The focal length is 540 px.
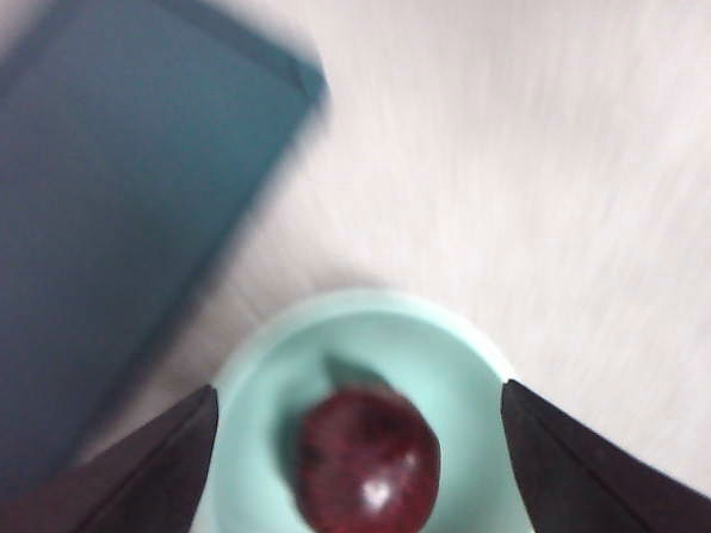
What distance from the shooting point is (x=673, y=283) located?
26.3 cm

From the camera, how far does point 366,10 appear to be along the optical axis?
0.296m

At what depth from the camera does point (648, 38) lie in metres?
0.296

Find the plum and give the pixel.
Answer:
(368, 468)

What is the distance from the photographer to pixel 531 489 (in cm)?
10.5

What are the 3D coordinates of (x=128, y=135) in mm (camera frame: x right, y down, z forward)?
(-113, -65, 271)

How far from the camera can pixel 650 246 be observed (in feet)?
0.878

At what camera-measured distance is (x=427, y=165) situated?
27.6 cm

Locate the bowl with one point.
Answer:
[271,376]

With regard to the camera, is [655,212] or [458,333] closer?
[458,333]

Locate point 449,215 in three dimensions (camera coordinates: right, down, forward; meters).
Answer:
(0.047, -0.026, 0.270)

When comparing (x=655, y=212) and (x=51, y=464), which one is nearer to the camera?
(x=51, y=464)

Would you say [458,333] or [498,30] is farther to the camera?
[498,30]

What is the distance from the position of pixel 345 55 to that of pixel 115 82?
4.66 inches

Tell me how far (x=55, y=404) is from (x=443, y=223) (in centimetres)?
19.5

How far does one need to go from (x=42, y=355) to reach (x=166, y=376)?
55mm

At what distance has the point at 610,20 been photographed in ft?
0.977

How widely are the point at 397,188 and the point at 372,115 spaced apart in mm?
43

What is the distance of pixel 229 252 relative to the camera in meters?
0.262
